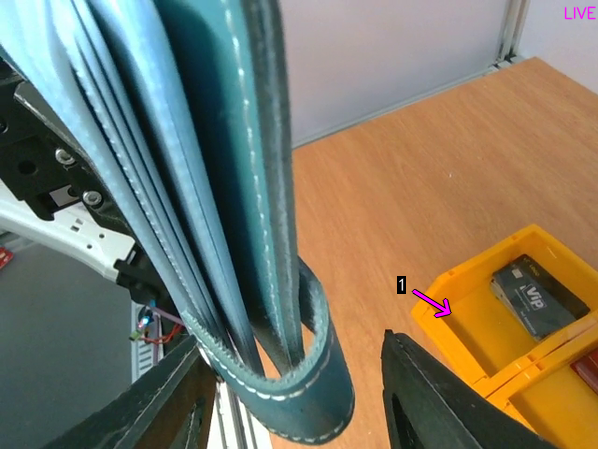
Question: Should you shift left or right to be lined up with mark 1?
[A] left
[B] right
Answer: [B]

